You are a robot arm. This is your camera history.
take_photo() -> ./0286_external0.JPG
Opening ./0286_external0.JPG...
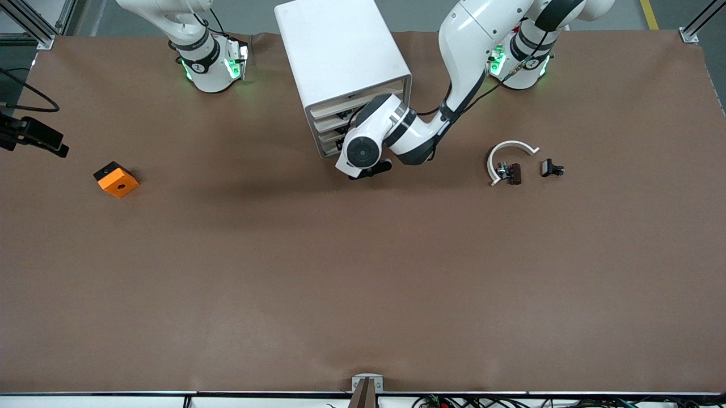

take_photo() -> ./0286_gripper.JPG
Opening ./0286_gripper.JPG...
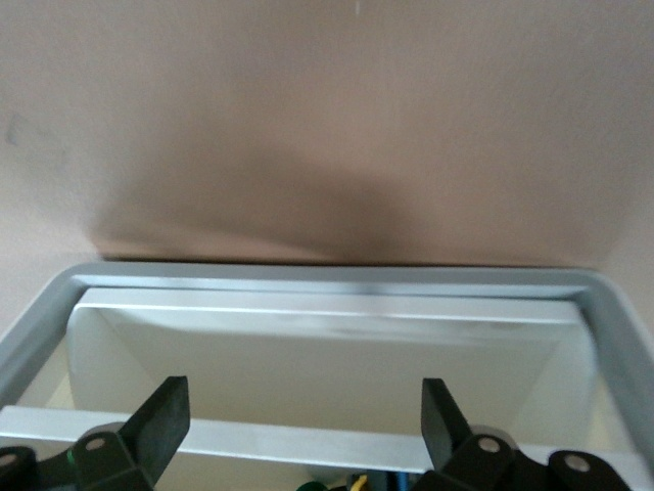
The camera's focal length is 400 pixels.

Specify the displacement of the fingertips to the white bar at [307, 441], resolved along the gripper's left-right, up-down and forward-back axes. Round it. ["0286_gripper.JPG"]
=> right: 0 cm, then down: 1 cm, then back: 2 cm
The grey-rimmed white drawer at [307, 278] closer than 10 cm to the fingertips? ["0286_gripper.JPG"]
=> yes
